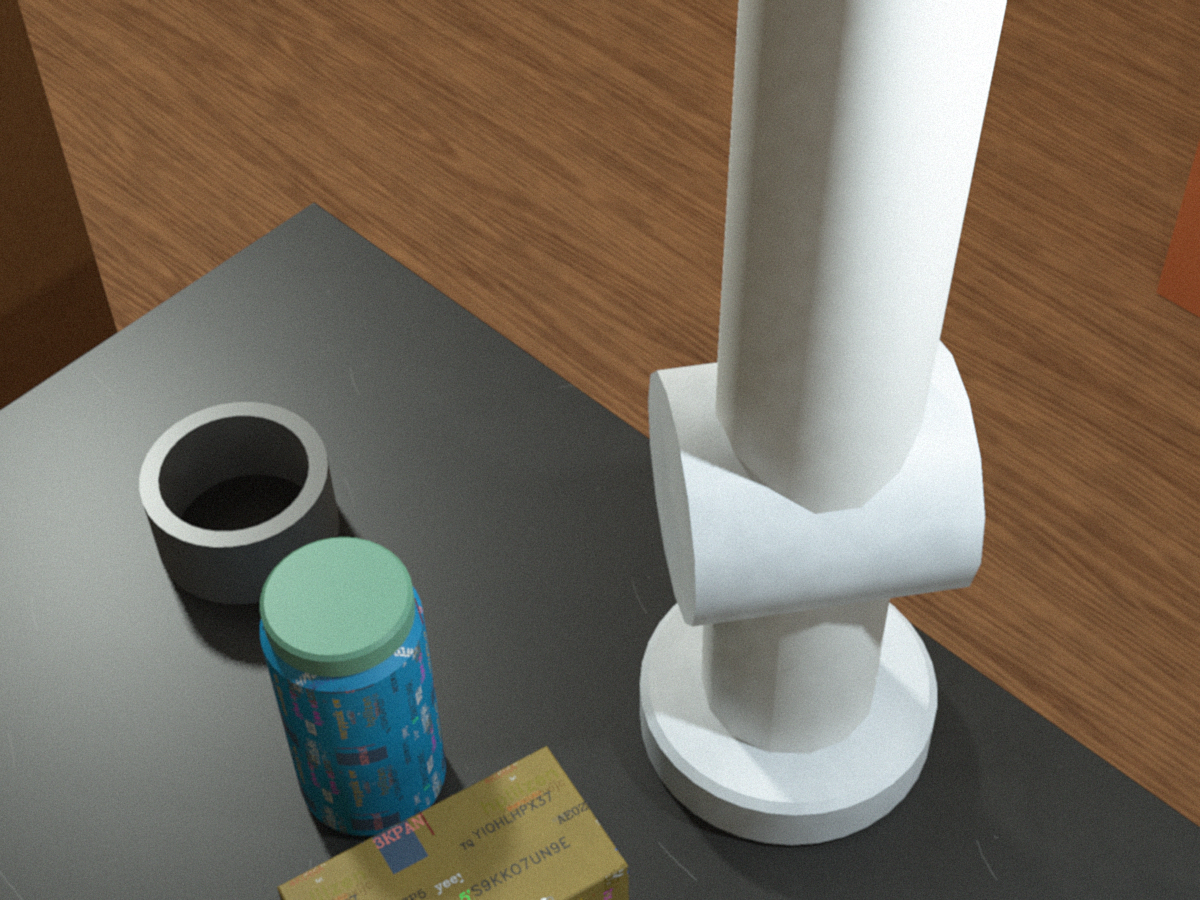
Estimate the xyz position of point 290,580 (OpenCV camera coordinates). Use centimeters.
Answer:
(-13.0, 5.5, 81.8)

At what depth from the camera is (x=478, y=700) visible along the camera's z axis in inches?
37.44

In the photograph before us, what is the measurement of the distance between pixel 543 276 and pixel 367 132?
37.3cm

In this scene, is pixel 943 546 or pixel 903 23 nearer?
pixel 903 23

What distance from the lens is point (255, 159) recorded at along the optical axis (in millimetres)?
2623

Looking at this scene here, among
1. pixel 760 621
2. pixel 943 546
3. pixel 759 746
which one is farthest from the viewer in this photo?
pixel 759 746

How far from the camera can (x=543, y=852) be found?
0.818 meters

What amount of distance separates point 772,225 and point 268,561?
418 mm

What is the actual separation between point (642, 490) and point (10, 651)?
33.2cm

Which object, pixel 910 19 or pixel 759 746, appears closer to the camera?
pixel 910 19

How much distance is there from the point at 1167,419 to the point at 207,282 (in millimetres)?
1466

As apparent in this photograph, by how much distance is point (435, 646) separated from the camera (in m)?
0.972

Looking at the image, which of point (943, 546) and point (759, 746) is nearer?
point (943, 546)

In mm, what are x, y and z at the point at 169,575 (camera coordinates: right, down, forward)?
(-221, 65, 1003)

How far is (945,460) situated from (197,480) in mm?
443

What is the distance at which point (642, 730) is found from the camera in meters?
0.927

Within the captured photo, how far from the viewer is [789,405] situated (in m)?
0.703

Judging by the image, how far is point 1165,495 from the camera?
2.224 metres

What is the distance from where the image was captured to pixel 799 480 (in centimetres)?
73.6

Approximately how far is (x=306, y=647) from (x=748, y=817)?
222 mm

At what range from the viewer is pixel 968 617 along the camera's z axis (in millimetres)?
2121

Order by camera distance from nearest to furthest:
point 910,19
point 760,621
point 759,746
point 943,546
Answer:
point 910,19, point 943,546, point 760,621, point 759,746

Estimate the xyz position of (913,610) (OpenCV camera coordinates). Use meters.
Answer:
(0.342, 0.175, 2.128)
